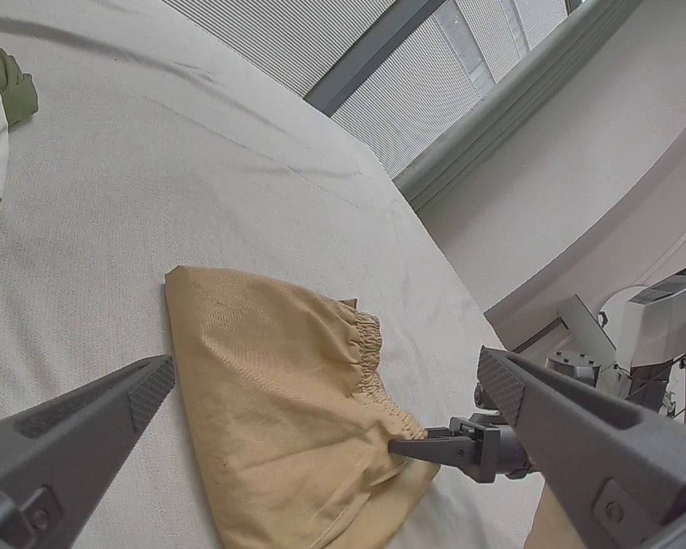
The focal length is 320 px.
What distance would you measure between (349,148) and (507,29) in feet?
3.71

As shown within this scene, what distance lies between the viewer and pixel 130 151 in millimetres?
296

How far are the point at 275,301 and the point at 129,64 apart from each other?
0.43 meters

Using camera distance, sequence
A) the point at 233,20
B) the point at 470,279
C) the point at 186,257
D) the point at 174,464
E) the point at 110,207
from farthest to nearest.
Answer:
the point at 470,279
the point at 233,20
the point at 186,257
the point at 110,207
the point at 174,464

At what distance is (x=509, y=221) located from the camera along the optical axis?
6.079 feet

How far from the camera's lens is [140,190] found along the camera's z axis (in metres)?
0.29

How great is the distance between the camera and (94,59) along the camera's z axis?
30.2 centimetres

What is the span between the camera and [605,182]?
5.049 feet

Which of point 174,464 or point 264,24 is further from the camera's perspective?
point 264,24

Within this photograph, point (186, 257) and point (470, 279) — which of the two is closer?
point (186, 257)

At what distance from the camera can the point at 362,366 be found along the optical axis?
0.35m

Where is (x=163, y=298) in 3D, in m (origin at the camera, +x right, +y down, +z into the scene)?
(-0.150, 0.025, 0.254)

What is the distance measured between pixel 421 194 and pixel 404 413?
174.2cm

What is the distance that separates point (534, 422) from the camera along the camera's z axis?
0.07m

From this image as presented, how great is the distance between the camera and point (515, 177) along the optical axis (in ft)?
5.97

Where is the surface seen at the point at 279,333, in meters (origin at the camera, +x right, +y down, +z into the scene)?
(-0.057, 0.055, 0.296)

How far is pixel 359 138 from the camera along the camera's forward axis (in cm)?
151.6

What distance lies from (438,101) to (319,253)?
1425 mm

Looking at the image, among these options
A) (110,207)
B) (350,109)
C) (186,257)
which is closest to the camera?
(110,207)

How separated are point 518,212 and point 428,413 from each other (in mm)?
1753

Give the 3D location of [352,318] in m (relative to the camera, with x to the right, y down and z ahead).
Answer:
(0.011, 0.049, 0.369)

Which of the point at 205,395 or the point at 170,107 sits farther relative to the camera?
the point at 170,107

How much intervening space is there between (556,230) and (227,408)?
2024 millimetres
